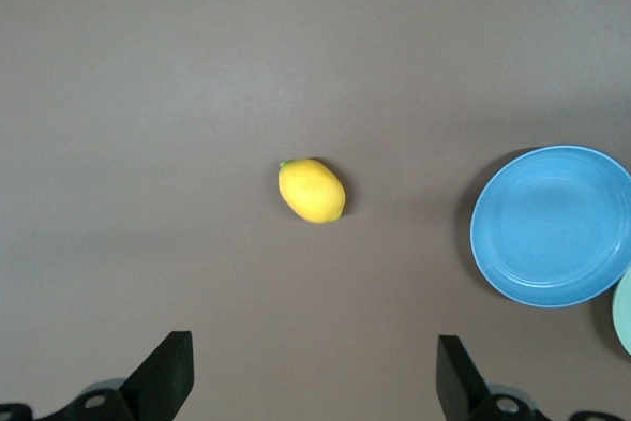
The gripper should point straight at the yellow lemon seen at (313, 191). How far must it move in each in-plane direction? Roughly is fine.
left: 0.02 meters / up: 0.04 meters
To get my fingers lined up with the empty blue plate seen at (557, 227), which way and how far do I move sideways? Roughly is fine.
right: 0.27 meters
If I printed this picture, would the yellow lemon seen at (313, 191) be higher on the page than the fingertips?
yes
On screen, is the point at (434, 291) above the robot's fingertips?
yes
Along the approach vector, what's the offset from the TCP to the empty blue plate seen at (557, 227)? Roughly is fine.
0.33 meters
